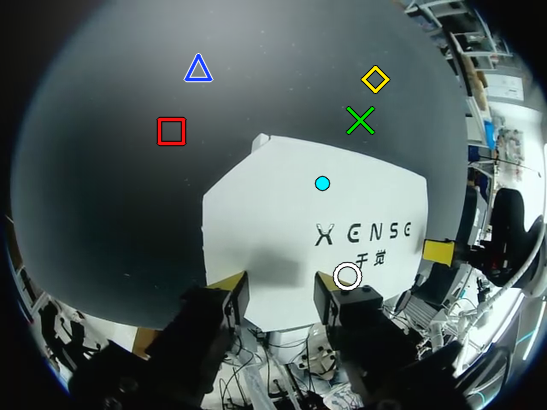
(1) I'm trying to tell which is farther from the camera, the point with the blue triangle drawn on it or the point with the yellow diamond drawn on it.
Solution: The point with the yellow diamond drawn on it.
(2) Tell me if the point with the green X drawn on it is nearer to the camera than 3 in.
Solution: No.
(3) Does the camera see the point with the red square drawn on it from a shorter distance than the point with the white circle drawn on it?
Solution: Yes.
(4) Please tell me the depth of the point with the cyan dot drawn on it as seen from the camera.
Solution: 4.8 in.
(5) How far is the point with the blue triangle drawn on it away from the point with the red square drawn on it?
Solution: 2.4 in.
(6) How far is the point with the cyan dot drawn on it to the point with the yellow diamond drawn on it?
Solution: 6.9 in.
